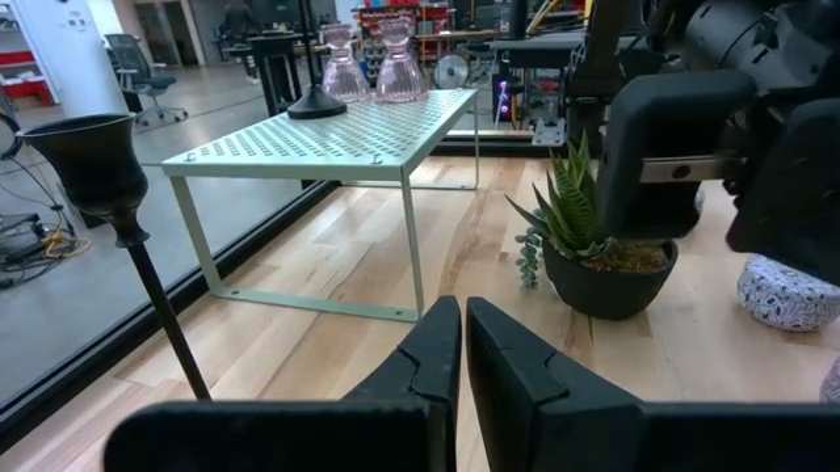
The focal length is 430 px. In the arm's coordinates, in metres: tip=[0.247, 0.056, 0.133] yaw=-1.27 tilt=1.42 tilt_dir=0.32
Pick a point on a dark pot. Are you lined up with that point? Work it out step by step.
Dark pot: pixel (593, 256)
Going straight down, the gripper lands: below the picture
Error right in the picture ≈ 0.114 m
Error up in the picture ≈ 0.202 m
Picture right, in the arm's axes = (cos(yaw), sin(yaw)) = (cos(-1.27), sin(-1.27)) = (0.296, -0.955)
Picture up, in the arm's axes = (-sin(yaw), cos(yaw)) = (0.955, 0.296)
Move = error right × picture right + error up × picture up = 0.114 × (0.296, -0.955) + 0.202 × (0.955, 0.296) = (0.227, -0.049) m
New position = tip + move = (0.247, 0.056) + (0.227, -0.049) = (0.474, 0.007) m
Distance to move = √(0.227² + (-0.049)²) = 0.232 m
Lined up (within 0.02 m)? 0.232 ≥ 0.02, so no
